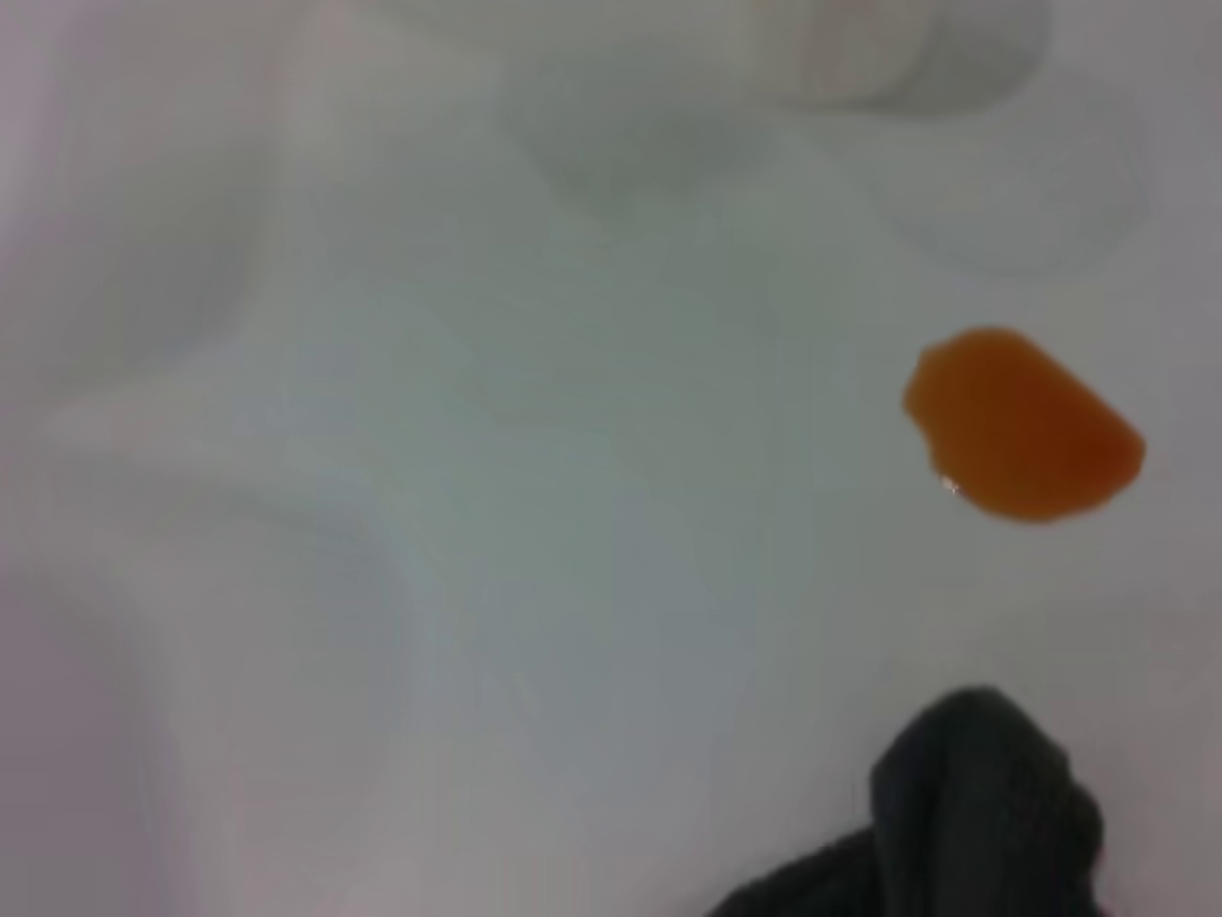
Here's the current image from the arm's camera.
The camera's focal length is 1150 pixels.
Input: What's the camera's distance to the stain at pixel [1024, 440]? Measure in cm.
Output: I'd estimate 26.4 cm.
Input: Let's figure out how wide the stain at pixel [1024, 440] is. Measure in cm.
Output: 5.1 cm
